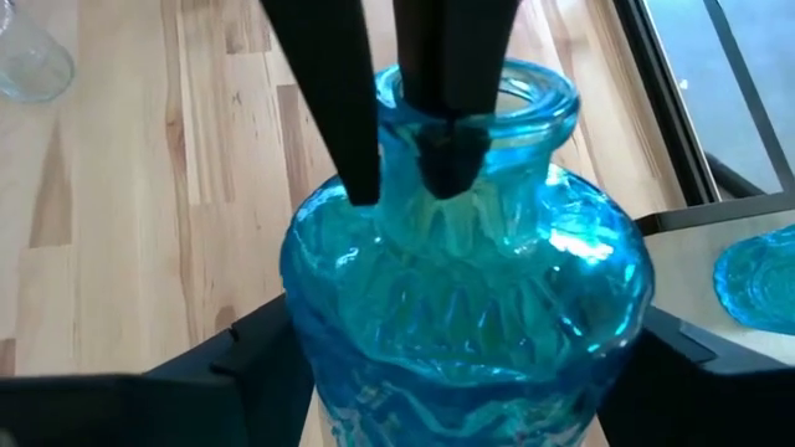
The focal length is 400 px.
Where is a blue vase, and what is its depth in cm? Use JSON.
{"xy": [470, 297], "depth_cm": 6.2}
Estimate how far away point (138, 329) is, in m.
0.33
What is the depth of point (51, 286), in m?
0.33
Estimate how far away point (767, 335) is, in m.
0.24
